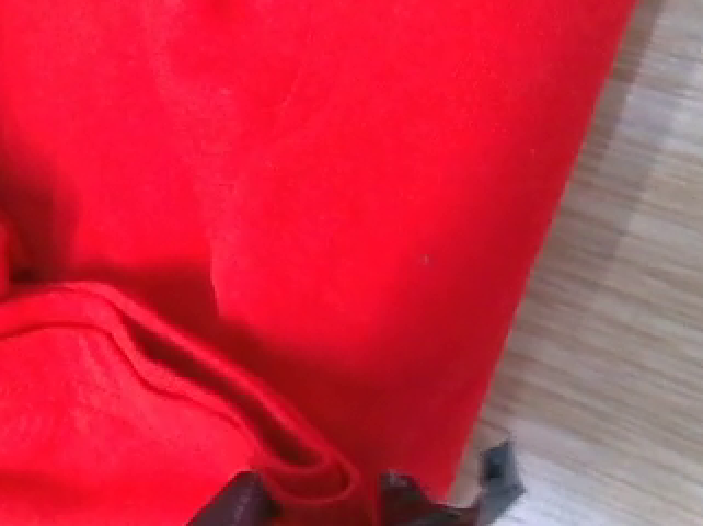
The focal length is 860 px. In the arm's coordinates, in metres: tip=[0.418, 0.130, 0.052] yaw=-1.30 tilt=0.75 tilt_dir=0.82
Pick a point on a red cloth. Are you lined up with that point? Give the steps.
Red cloth: at (141, 185)
Spot straight below the gripper: (320, 496)
Gap right in the picture: about -0.052 m
Gap up in the picture: about 0.052 m
Picture right, in the arm's axes = (cos(yaw), sin(yaw)) = (cos(-1.30), sin(-1.30)) = (0.267, -0.964)
Picture up, in the arm's axes = (-sin(yaw), cos(yaw)) = (0.964, 0.267)
Move = gap right * picture right + gap up * picture up = -0.052 * (0.267, -0.964) + 0.052 * (0.964, 0.267) = (0.036, 0.064) m
Goal = tip + move = (0.418, 0.130) + (0.036, 0.064) = (0.454, 0.194) m
Distance to move = sqrt(0.036^2 + 0.064^2) = 0.073 m
Lined up (within 0.02 m)? 0.073 >= 0.02, so no
